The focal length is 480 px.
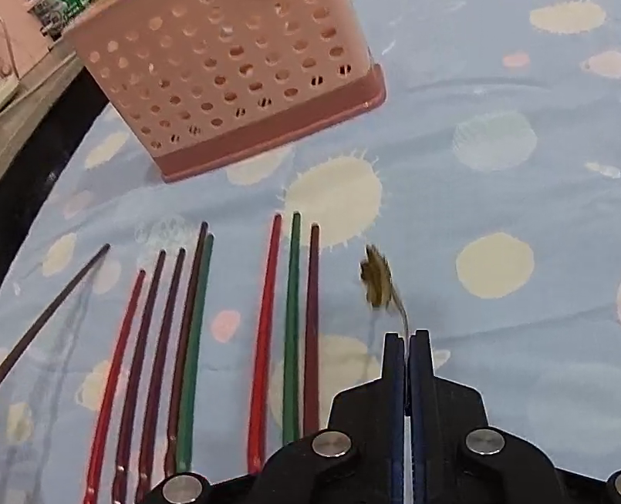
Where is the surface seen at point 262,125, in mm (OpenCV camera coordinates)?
(-35, -86, 321)

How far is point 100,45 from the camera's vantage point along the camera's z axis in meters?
0.275

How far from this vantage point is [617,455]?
0.131 meters

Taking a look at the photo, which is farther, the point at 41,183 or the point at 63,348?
the point at 41,183

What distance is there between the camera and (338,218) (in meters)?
0.260

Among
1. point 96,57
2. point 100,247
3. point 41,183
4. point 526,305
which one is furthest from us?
point 41,183

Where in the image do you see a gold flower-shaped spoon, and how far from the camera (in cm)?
[376,286], 22.2 cm

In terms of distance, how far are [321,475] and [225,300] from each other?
19.2cm

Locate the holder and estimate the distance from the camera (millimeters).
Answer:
(226, 60), 282 millimeters

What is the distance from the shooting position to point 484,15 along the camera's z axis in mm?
338

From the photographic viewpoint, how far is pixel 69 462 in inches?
9.35

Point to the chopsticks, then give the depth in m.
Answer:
(195, 330), 0.252 m

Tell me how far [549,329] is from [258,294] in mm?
146

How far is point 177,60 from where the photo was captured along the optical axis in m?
0.283

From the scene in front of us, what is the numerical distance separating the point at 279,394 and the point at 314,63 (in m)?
0.201

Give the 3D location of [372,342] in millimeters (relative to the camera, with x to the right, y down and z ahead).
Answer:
(26, 40, 206)

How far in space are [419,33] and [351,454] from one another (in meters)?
0.358

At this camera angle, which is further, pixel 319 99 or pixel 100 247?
pixel 100 247

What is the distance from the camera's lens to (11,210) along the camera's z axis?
0.674 m

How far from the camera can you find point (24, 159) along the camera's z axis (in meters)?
0.665
